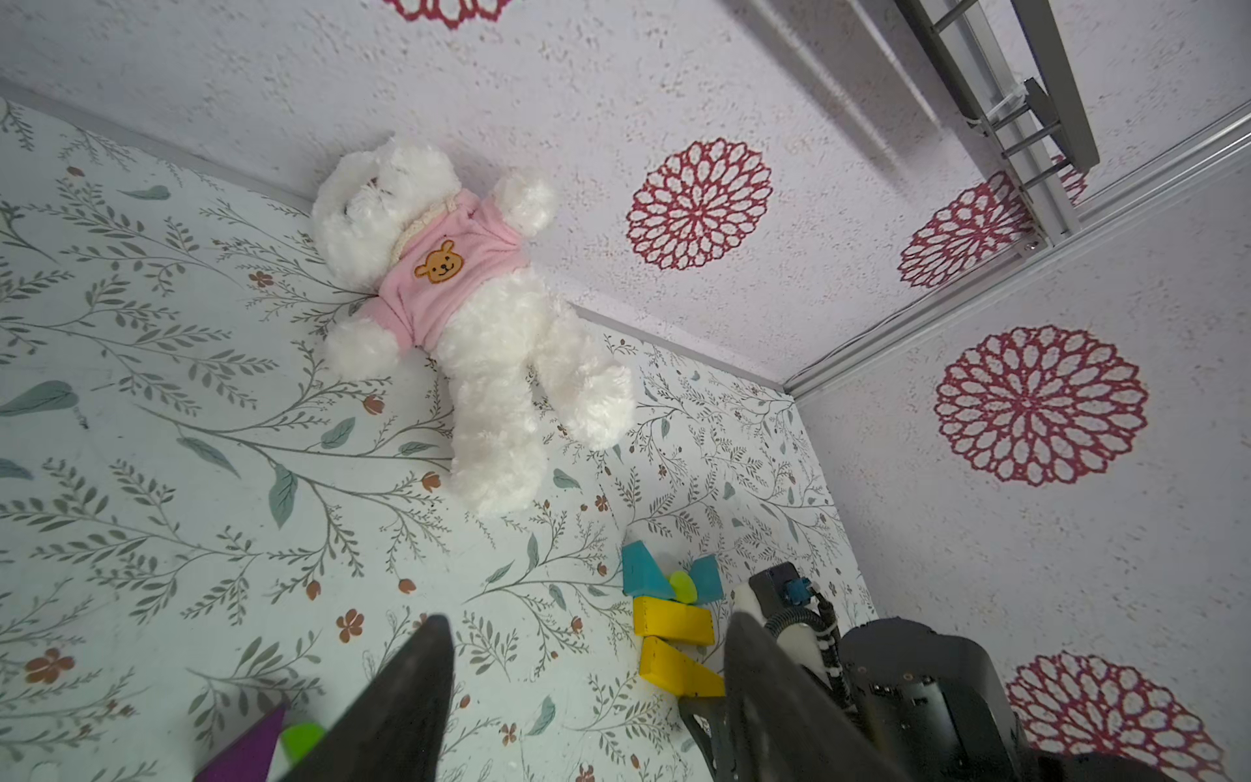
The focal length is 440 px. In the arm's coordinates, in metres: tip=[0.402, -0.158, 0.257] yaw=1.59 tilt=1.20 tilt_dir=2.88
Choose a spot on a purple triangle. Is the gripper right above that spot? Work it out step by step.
Purple triangle: at (246, 751)
Spot straight below the gripper: (355, 700)
Offset right in the picture ≈ -0.047 m
Offset up in the picture ≈ -0.022 m
Picture right, in the arm's axes = (cos(yaw), sin(yaw)) = (cos(1.59), sin(1.59)) = (-0.019, 1.000)
Picture up, in the arm's axes = (-sin(yaw), cos(yaw)) = (-1.000, -0.019)
Move = offset right × picture right + offset up × picture up = -0.047 × (-0.019, 1.000) + (-0.022) × (-1.000, -0.019) = (0.023, -0.047) m
New position = tip + move = (0.402, -0.158) + (0.023, -0.047) = (0.425, -0.205) m
Distance to move = √(0.023² + (-0.047)²) = 0.052 m
Lined up (within 0.02 m)? 0.052 ≥ 0.02, so no
